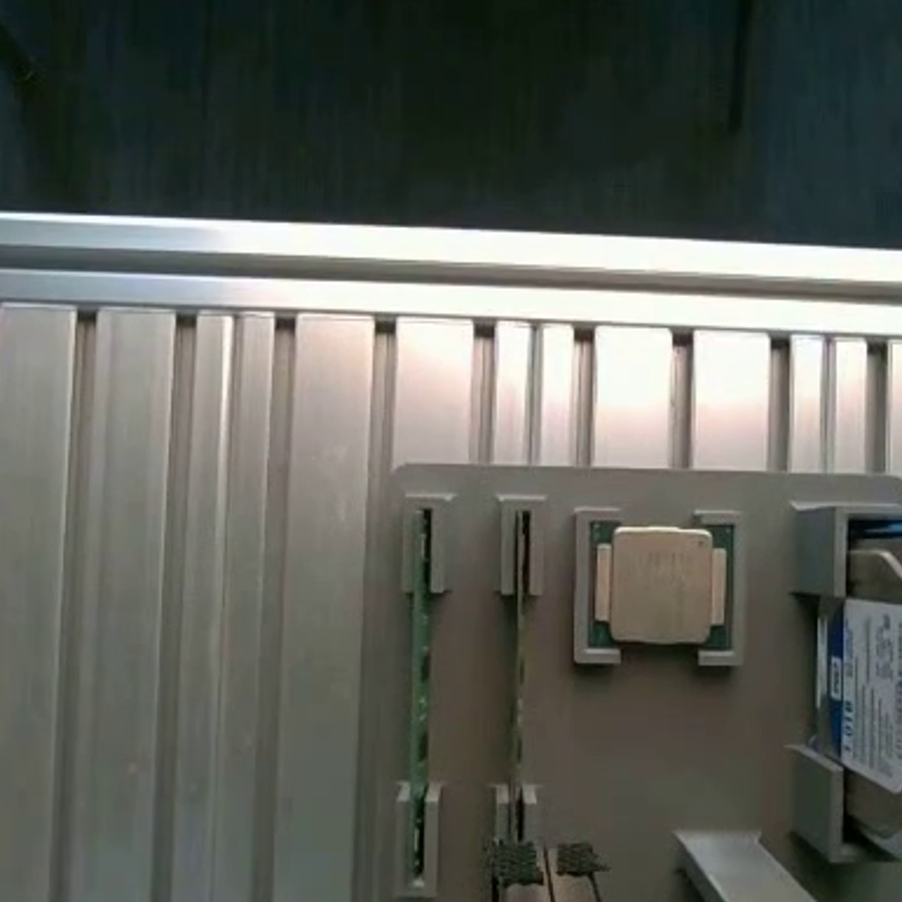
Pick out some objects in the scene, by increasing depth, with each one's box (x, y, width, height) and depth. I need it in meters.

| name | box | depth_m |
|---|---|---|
| green RAM stick | [408, 508, 23, 373] | 0.334 |
| computer processor | [576, 508, 162, 155] | 0.346 |

